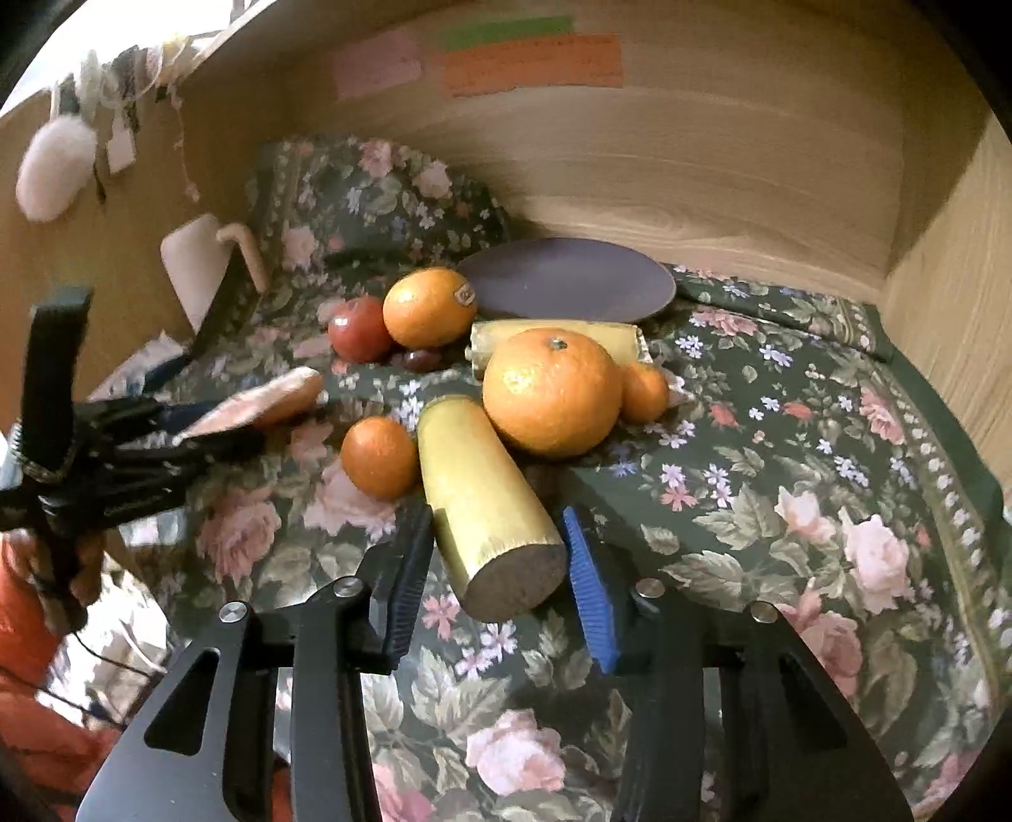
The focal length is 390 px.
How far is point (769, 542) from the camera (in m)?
0.13
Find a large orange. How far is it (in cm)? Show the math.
Pixel: (553, 386)
Endpoints: (484, 376), (619, 407)
Apparent size = √((619 − 484)² + (407 − 376)²) = 139 px
True size ≈ 6.2 cm
Distance from the camera = focal length × true size / apparent size = 390 × 6.2 / 139 = 17.4 cm
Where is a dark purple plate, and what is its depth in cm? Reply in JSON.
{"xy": [553, 278], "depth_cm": 34.2}
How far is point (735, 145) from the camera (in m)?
0.26
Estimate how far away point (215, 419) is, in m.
0.19
